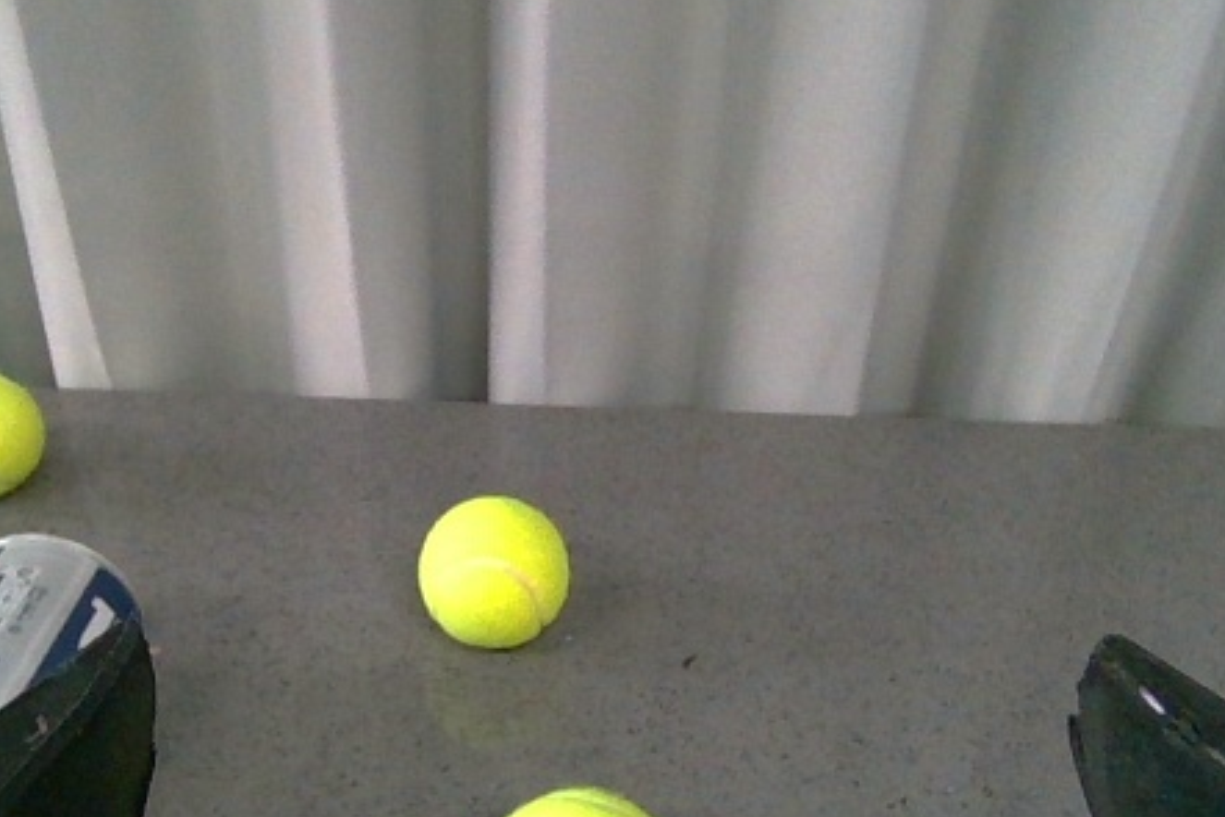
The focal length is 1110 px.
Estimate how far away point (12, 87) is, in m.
0.595
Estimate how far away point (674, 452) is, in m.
0.656
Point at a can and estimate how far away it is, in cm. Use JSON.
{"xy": [40, 599], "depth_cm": 38.3}
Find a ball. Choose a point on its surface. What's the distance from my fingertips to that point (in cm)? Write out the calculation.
Where the fingertips would meet: pixel (592, 659), depth ≈ 10.0 cm
Ball: pixel (494, 571), depth ≈ 47.1 cm
Forward = object depth - fingertip depth = 47.1 - 10.0 = 37.1 cm
Right of the fingertips ≈ -1.3 cm
Down from the fingertips ≈ 4.6 cm
Total distance = √(forward² + right² + down²) = √(37.1² + (-1.3)² + 4.6²) = 37.4 cm
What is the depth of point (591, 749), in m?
0.454
